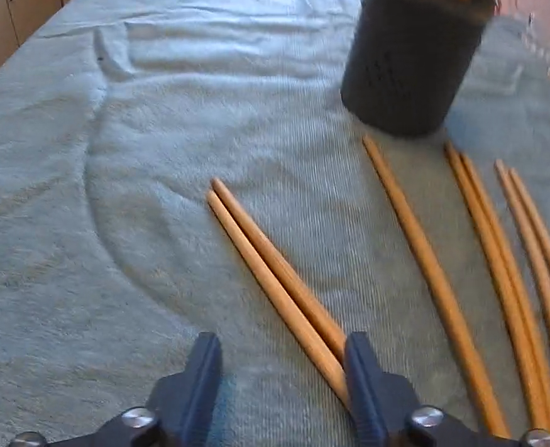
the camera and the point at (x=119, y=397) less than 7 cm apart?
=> no
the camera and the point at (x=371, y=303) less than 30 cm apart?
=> yes
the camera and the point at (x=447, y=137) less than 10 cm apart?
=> no
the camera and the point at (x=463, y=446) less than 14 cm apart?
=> yes
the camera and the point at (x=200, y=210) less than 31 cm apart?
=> yes
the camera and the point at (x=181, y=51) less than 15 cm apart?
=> no
